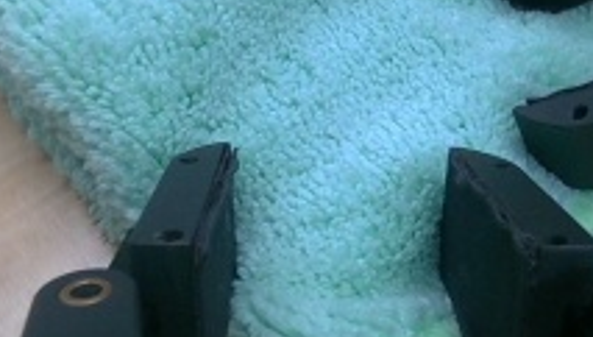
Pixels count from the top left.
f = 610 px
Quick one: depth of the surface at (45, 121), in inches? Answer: 4.0 in, roughly.
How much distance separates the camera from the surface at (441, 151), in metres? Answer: Its depth is about 0.109 m.
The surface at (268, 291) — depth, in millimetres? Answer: Roughly 92 mm from the viewpoint.
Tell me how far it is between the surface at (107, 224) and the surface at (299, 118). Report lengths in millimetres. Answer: approx 38 mm
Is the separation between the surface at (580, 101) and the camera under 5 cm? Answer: No
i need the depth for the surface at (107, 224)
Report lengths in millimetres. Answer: That's 105 mm.
